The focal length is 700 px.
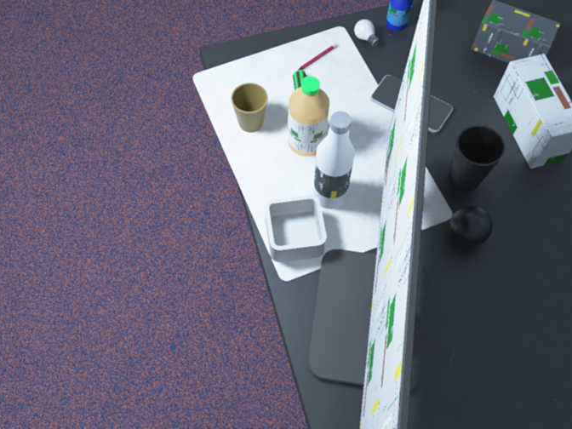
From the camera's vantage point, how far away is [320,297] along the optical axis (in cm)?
113.4

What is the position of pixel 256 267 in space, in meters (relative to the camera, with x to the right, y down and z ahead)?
(-0.078, 0.140, 1.844)

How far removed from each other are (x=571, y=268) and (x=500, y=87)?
0.35 meters

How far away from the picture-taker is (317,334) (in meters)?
1.11

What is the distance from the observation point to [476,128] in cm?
116.9

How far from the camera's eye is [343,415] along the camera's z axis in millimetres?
1062

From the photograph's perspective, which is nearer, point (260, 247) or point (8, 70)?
point (260, 247)

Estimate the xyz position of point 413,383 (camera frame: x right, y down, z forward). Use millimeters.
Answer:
(193, 257, 1075)

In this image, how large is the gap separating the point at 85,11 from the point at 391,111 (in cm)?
133.3

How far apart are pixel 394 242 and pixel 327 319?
31.0 centimetres

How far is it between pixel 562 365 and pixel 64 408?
1145 millimetres

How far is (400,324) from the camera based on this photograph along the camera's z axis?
688mm

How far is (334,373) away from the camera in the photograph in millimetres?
1080

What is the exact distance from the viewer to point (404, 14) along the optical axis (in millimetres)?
1352

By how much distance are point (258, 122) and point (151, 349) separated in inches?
29.81

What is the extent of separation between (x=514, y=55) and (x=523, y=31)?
5.3 centimetres

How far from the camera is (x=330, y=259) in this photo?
3.818 feet

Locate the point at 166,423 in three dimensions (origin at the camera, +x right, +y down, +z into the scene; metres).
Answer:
(-0.286, 0.501, 1.663)

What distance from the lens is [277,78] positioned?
133.8cm
